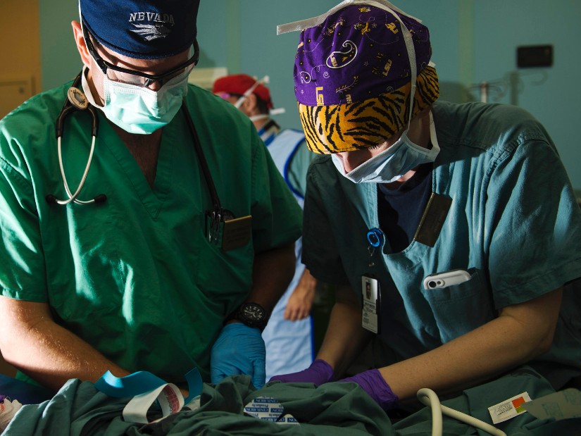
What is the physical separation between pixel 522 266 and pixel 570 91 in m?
2.39

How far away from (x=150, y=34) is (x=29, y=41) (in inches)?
121

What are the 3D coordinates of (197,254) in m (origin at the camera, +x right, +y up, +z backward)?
(-0.21, -0.08, -1.32)

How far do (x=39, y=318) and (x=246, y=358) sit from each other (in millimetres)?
429

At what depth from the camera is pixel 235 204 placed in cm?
143

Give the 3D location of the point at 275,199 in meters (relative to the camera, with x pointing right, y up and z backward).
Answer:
(-0.04, 0.05, -1.54)

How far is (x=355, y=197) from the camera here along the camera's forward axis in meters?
1.38

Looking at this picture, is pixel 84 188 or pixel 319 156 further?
pixel 319 156

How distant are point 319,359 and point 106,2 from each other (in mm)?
888

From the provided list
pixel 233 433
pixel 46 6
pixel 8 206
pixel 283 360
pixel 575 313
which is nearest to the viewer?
pixel 233 433

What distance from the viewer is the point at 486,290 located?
4.11ft

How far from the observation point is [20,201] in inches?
44.8

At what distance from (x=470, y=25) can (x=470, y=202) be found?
92.9 inches

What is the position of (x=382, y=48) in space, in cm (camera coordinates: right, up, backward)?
(17, 31, -110)

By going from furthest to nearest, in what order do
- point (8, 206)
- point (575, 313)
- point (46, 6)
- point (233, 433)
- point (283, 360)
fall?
point (46, 6), point (283, 360), point (575, 313), point (8, 206), point (233, 433)

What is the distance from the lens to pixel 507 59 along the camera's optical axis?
3.26m

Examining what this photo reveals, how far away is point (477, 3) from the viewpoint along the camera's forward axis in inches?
129

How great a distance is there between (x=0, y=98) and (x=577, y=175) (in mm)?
3526

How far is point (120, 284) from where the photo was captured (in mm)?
1202

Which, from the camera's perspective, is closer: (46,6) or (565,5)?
(565,5)

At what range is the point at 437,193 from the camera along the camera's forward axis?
1.27 meters

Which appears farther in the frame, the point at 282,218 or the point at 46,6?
the point at 46,6

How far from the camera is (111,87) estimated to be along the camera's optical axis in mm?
1207
